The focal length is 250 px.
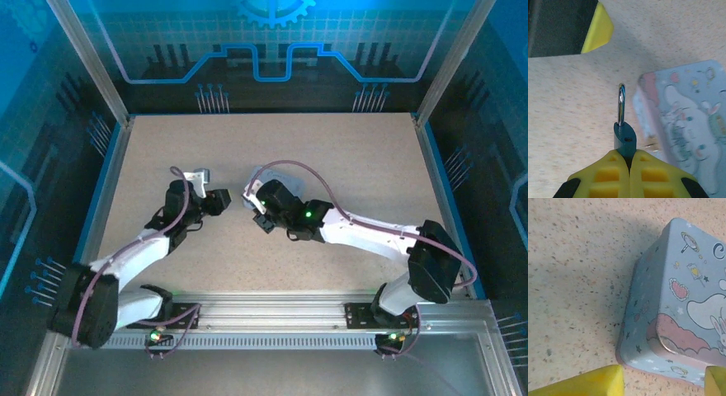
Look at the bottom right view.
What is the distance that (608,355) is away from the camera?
0.737 feet

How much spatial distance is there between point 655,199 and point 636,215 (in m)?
0.053

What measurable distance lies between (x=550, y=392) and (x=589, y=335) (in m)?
0.151

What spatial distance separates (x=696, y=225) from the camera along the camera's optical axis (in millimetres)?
362

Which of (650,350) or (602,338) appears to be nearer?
(650,350)

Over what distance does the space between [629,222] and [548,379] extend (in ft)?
0.636

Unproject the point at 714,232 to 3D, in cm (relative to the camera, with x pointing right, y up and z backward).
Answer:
(13.9, 10.3, -37.7)

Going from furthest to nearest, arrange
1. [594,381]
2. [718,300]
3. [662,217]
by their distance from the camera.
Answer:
[662,217] > [718,300] > [594,381]

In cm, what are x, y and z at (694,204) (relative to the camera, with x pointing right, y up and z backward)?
(10.9, 14.9, -38.3)

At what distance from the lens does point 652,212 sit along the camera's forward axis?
32.8 cm

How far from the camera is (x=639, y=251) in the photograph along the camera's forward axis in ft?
0.948

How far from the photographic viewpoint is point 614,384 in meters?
0.081

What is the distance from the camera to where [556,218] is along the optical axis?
25.7cm

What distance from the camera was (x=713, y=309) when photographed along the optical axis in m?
0.197

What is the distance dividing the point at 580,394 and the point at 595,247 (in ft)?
0.680

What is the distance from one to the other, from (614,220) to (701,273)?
0.135 metres

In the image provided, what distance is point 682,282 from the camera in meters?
0.193

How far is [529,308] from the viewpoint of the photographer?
0.696ft

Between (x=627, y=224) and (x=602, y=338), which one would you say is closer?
(x=602, y=338)

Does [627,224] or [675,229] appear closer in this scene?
[675,229]

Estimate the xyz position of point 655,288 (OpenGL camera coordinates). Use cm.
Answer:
(2.3, 0.7, -19.2)

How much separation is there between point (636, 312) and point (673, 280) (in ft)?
0.152

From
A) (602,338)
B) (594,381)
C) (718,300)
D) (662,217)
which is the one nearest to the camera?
(594,381)
